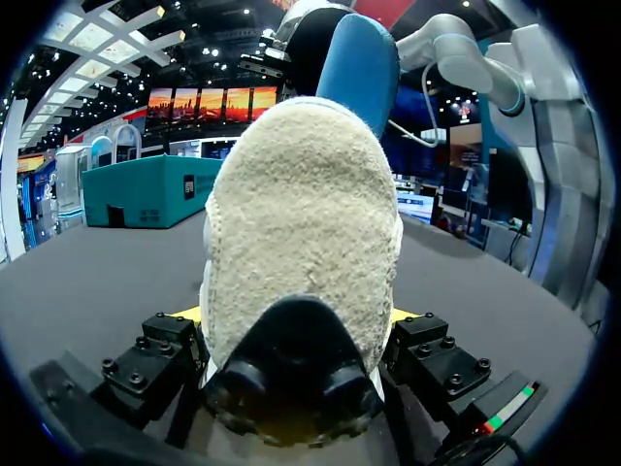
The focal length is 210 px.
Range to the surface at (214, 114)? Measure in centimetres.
430.4 centimetres
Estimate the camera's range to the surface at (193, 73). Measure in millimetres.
3558 millimetres
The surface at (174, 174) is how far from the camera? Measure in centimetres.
33.3 centimetres
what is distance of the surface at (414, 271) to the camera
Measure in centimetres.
21.9 centimetres
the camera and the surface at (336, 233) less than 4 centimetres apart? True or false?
false
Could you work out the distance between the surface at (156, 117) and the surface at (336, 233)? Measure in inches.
249.6 inches
